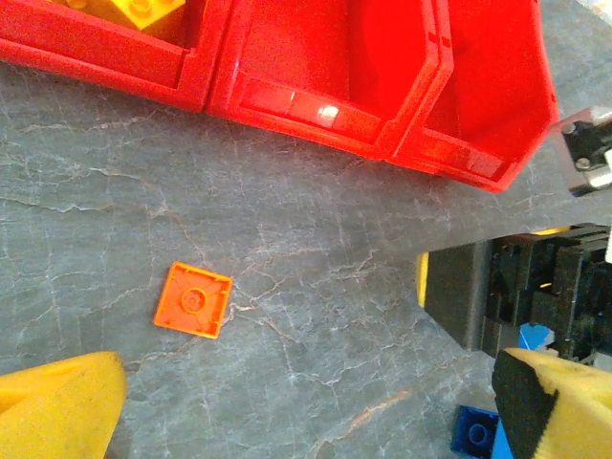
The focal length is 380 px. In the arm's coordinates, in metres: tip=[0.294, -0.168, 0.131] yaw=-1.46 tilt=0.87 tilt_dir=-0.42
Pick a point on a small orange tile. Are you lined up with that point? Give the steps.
Small orange tile: pixel (196, 294)
Where the gripper would land if lowered vertically: (190, 351)
Gap right in the picture ≈ -0.001 m
Gap up in the picture ≈ 0.028 m
Picture right, in the arm's axes = (cos(yaw), sin(yaw)) = (cos(-1.46), sin(-1.46)) = (0.111, -0.994)
Picture up, in the arm's axes = (-sin(yaw), cos(yaw)) = (0.994, 0.111)
Move = gap right · picture right + gap up · picture up = -0.001 · (0.111, -0.994) + 0.028 · (0.994, 0.111) = (0.028, 0.004) m
Target = tip + move = (0.294, -0.168) + (0.028, 0.004) = (0.322, -0.164) m
Distance to move = √(0.028² + 0.004²) = 0.028 m
Lined up (within 0.02 m)? 0.028 ≥ 0.02, so no
